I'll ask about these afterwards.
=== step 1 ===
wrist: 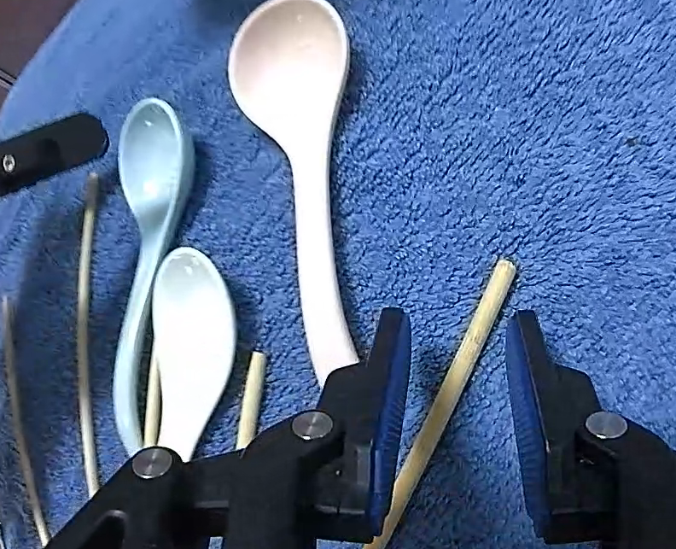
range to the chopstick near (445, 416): 14.4 cm
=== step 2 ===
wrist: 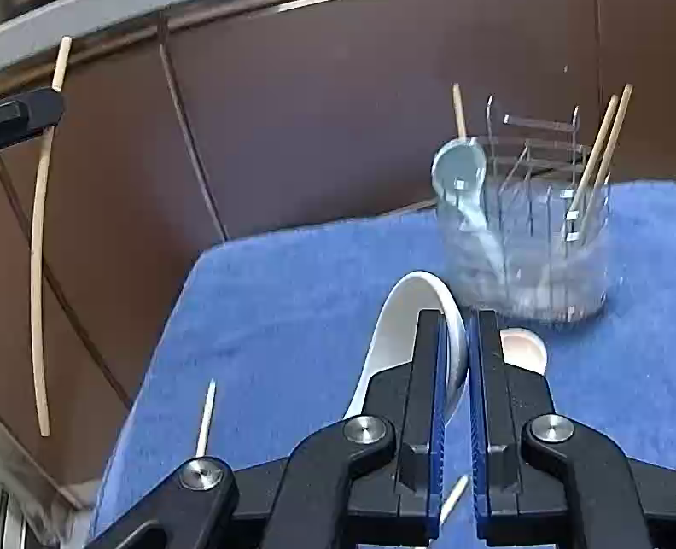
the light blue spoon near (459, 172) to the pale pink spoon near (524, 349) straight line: 15.3 cm
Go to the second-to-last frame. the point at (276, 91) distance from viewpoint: 18.9 cm
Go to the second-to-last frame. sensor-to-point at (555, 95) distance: 14.6 cm
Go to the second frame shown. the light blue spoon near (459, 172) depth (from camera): 41.6 cm
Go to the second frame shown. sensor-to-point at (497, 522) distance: 7.2 cm
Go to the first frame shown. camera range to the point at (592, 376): 12.6 cm
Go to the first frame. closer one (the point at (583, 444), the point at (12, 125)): the point at (583, 444)
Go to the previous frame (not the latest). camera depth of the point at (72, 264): 27.6 cm
